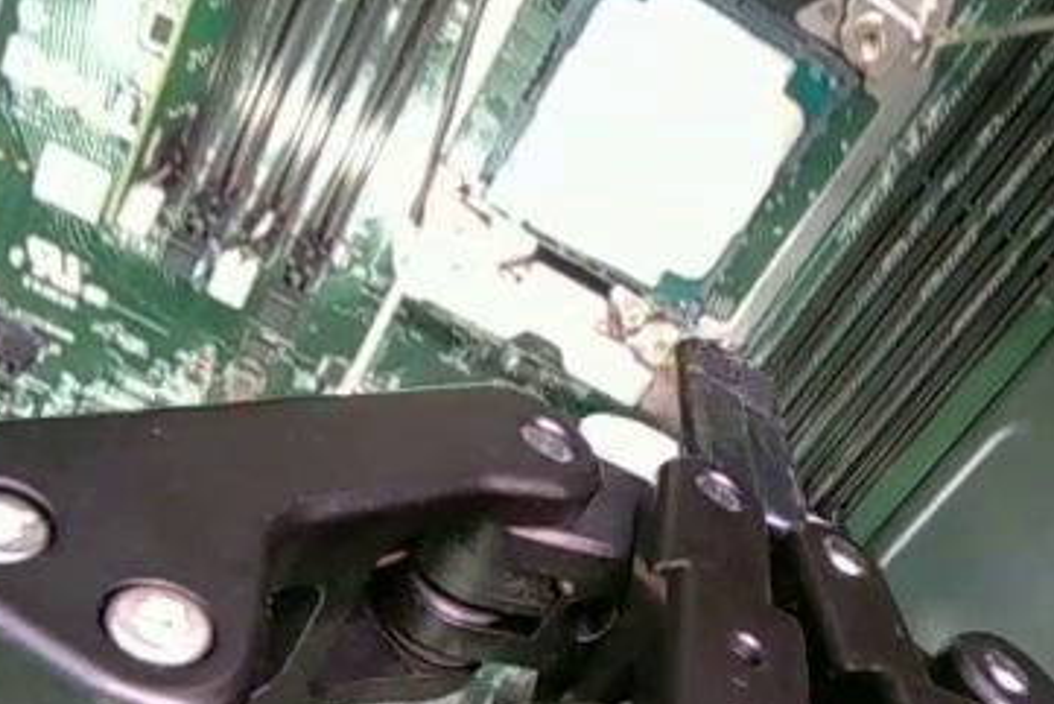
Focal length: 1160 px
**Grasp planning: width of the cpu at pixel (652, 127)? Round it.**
4 centimetres, roughly.

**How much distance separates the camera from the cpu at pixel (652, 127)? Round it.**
21 centimetres.

